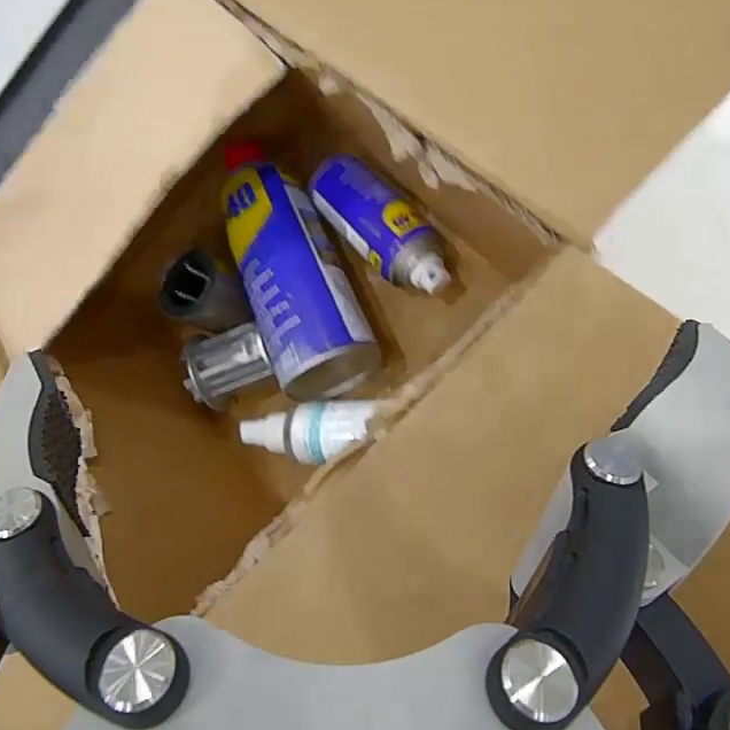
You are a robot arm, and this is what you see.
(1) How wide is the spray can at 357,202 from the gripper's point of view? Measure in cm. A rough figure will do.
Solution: about 4 cm
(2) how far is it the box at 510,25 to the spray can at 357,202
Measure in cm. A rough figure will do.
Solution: about 16 cm
